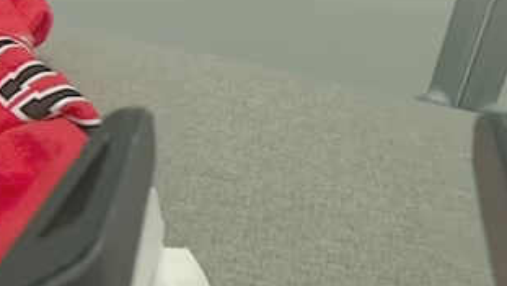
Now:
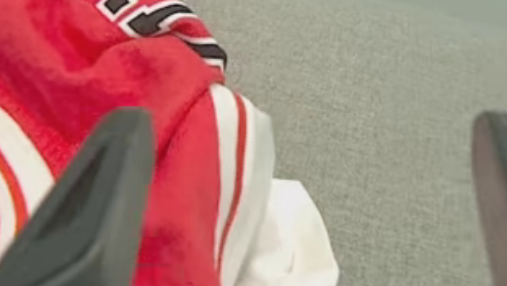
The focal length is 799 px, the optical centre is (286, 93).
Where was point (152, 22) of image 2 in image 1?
[43, 106]
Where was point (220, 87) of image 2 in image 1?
hidden
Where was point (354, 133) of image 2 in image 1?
[243, 200]
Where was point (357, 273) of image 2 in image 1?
out of view
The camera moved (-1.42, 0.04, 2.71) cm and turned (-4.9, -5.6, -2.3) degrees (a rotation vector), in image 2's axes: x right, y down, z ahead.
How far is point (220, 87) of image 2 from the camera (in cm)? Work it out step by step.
Same point in image 1: hidden, so can't triangulate
Depth by eye ≈ 24.3 cm
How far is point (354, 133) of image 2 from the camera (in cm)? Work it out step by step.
Same point in image 1: (243, 200)
Lens distortion: small
Without the rotation = (243, 200) rotated by (4.9, 5.6, 2.3) degrees = (318, 131)
Shift in x = 318 - 354 = -36 px
Pixels from centre = 318 - 286 = 32 px
Depth = (focal length × move right - pixels from centre × move ahead) / shift = (799 × (-1.42) - 32 × 2.71) / (-36) = (-1134.58 - 86.72) / (-36) = -1221.3 / (-36) = 33.9 cm
